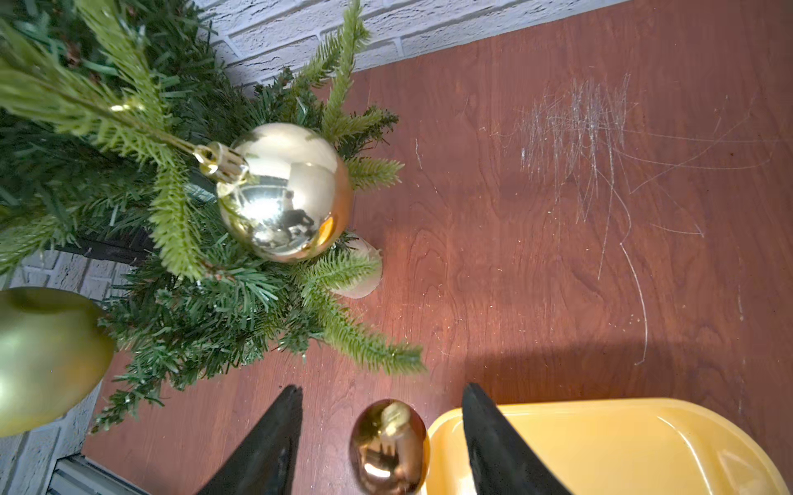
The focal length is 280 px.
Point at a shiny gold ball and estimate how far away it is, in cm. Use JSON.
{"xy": [285, 191], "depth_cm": 10.6}
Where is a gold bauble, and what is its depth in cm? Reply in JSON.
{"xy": [56, 349], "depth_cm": 11.7}
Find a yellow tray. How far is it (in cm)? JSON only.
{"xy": [629, 446], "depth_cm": 25.4}
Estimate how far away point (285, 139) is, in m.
0.11
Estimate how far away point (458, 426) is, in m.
0.30
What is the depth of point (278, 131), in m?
0.11
